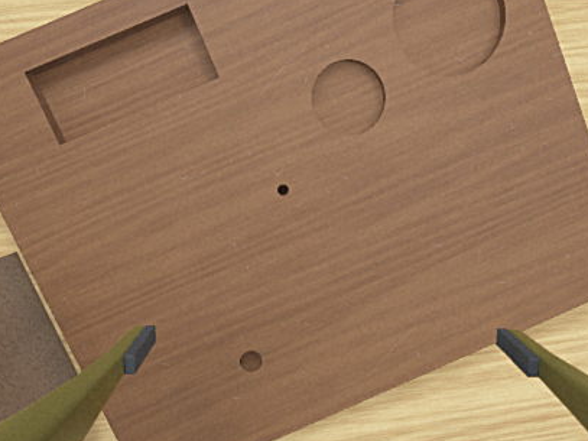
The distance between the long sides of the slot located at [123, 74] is 2.6 cm.
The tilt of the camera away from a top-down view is 8 degrees.
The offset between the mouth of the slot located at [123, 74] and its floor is 0.7 cm.
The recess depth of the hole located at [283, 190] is 0.7 cm.
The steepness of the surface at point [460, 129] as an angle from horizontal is 0 degrees.
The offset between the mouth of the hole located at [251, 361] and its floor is 0.5 cm.
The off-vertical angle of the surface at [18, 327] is 0 degrees.
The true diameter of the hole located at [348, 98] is 2.6 cm.
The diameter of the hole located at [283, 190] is 0.4 cm.
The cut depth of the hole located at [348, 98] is 0.4 cm.
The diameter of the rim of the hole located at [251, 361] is 0.8 cm.
